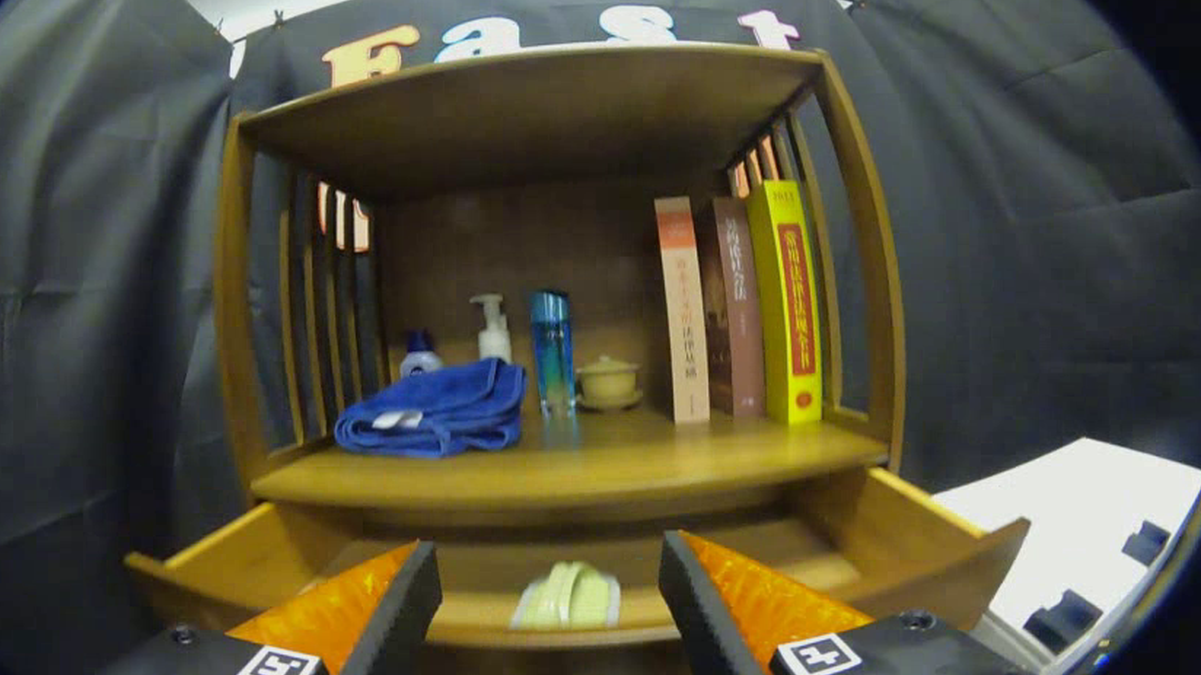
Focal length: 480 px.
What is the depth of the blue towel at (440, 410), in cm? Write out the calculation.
Real size ≈ 19.6 cm
Edges: (337, 425), (519, 400)
Apparent size = sqrt((519 - 337)^2 + (425 - 400)^2) = 184 px
Distance = focal length * real size / apparent size = 480 * 19.6 / 184 = 51.1 cm
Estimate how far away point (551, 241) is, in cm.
70.6
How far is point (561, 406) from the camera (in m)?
0.662
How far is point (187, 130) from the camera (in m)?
0.900
